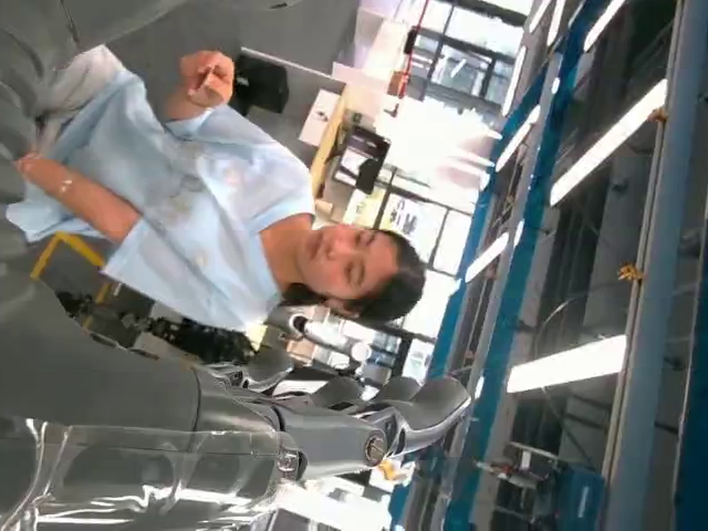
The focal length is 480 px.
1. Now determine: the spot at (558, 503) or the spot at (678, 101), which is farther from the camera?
the spot at (678, 101)
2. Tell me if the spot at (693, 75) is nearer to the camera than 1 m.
no
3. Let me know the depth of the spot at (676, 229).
around 2.13 m
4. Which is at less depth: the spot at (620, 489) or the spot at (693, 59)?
the spot at (620, 489)
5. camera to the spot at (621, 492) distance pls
around 1.83 m
